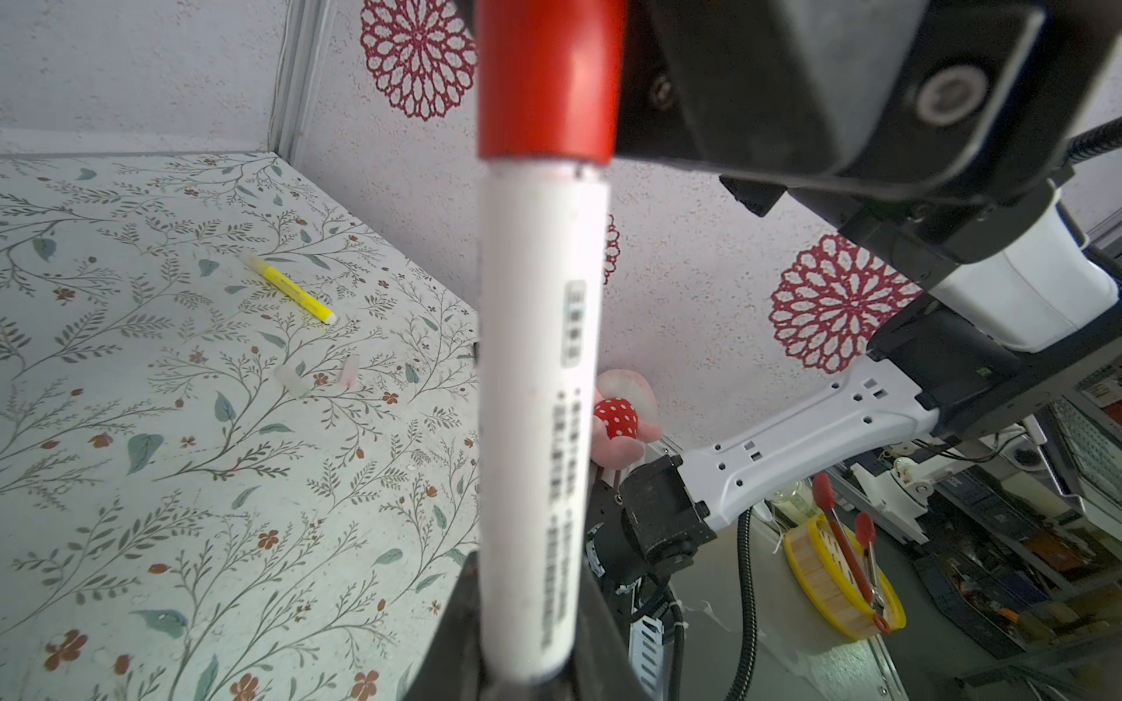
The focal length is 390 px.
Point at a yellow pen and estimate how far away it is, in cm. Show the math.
Location: (251, 259)
Edges: (243, 253), (335, 322)
Size in the image = sqrt((335 - 243)^2 + (322 - 253)^2) = 115 px
Physical size ≈ 13.9 cm
Depth = focal length * physical size / size in the image = 390 * 13.9 / 115 = 47.1 cm
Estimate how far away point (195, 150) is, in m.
0.604
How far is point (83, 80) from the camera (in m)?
0.455
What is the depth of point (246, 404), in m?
0.367
